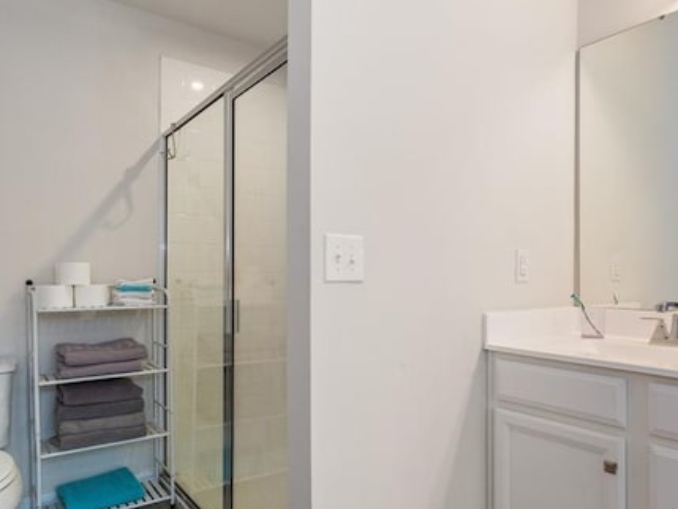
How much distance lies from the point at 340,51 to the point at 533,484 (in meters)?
1.33

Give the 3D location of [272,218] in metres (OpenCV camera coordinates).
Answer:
(-0.24, -0.13, 1.76)

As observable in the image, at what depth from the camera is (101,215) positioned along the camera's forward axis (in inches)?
96.8

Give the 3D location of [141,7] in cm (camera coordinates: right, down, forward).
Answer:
(-104, -129, 259)

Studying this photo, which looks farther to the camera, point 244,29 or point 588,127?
point 244,29

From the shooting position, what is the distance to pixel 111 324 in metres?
2.48

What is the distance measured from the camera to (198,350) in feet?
7.37

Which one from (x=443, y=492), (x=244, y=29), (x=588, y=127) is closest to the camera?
(x=443, y=492)

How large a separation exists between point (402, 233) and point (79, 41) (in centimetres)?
207

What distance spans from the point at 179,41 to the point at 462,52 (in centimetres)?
183

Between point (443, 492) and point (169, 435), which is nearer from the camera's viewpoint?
point (443, 492)

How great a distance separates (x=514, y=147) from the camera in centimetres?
168

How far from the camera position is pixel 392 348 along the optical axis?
4.33 feet

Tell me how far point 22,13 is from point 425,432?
2551mm

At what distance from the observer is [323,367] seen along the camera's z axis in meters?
1.18

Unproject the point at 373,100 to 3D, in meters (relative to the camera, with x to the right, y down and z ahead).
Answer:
(0.09, -0.41, 1.31)

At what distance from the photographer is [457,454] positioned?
1454 mm

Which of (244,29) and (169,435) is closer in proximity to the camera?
(169,435)

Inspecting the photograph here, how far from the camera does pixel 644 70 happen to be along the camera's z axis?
5.86ft

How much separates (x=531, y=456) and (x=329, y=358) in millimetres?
714

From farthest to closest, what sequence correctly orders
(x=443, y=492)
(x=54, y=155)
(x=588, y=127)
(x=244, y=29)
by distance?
1. (x=244, y=29)
2. (x=54, y=155)
3. (x=588, y=127)
4. (x=443, y=492)

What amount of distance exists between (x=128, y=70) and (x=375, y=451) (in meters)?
2.30

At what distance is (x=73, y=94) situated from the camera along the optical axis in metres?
2.41
